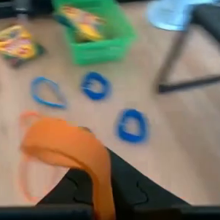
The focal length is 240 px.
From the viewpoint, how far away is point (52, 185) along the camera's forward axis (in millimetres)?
295

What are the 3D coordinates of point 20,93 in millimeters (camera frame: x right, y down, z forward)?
(-148, -27, 376)

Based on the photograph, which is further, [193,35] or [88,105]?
[193,35]

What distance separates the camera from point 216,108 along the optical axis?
0.41 meters

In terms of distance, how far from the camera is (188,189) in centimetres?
32.1

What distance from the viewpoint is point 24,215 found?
32 millimetres

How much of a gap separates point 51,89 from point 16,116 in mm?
75

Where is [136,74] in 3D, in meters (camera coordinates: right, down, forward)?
(0.046, -0.063, 0.438)

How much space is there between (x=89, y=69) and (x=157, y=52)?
0.471 ft

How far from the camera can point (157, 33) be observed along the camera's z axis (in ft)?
1.72

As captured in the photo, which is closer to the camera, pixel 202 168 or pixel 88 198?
pixel 88 198

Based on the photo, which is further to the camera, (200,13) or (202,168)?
(202,168)

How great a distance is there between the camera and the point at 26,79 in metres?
0.40

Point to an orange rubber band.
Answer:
(64, 149)

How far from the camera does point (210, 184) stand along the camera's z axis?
1.082 ft

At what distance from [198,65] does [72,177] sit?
45.1 cm

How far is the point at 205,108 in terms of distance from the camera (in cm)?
41.0

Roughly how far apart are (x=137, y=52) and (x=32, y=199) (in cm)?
33.3
